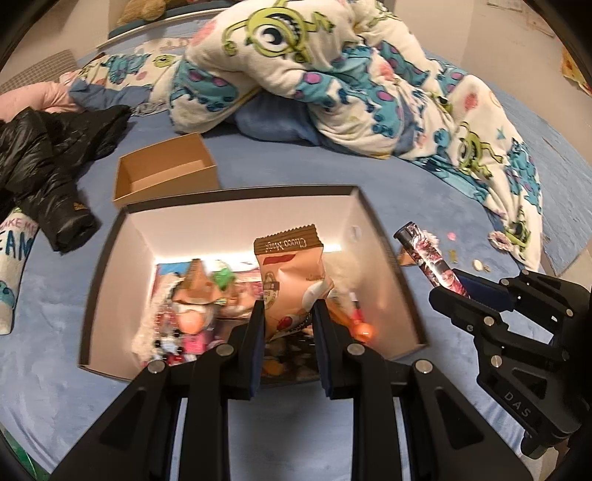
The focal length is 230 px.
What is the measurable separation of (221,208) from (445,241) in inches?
16.49

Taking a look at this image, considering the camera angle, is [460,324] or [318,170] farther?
[318,170]

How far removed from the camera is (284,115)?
49.7 centimetres

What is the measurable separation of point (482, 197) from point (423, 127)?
26.7 centimetres

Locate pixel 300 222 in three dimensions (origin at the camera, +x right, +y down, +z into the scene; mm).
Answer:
(13, -34, 303)

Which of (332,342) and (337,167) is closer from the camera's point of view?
(332,342)

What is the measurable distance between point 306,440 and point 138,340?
0.23 metres

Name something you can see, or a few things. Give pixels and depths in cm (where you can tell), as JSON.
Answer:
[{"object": "large dark-rimmed box", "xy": [377, 237], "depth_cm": 23.6}, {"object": "black jacket", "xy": [48, 163]}, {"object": "small empty brown box", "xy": [167, 170], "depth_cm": 46.3}, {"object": "tan snack packet", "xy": [292, 274], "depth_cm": 10.8}, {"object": "cartoon blanket", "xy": [370, 89], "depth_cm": 47.2}]

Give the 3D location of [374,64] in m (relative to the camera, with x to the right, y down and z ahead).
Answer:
(0.227, -0.491, 0.432)

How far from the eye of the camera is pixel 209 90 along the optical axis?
0.42m

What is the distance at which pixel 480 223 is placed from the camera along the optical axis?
0.43 meters

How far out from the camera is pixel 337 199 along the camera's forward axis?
0.28 meters

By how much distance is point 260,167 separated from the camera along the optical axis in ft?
1.60

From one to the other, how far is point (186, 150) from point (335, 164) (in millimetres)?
355

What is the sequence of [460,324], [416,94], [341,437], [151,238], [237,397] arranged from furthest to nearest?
[416,94] > [151,238] > [341,437] > [460,324] > [237,397]

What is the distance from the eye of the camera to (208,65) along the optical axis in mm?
353

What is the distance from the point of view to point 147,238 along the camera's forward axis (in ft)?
0.92

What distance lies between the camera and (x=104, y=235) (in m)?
0.34
